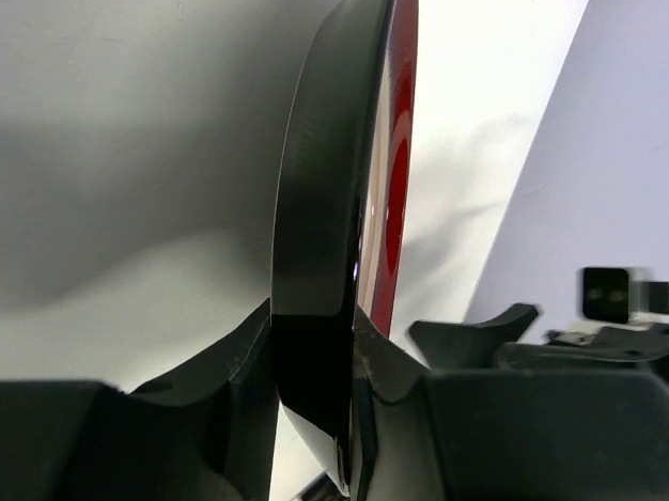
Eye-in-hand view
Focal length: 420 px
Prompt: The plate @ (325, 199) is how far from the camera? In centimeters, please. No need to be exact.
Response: It's roughly 10 centimeters from the lens.

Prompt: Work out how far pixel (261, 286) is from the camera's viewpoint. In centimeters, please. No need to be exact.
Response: 22 centimeters.

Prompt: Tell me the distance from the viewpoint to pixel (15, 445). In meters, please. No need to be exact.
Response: I'd say 0.03 meters.

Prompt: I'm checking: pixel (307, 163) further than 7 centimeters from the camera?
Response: Yes.

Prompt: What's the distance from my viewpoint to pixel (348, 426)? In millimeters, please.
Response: Somewhere near 105 millimeters.

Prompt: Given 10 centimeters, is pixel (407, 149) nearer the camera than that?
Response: No.

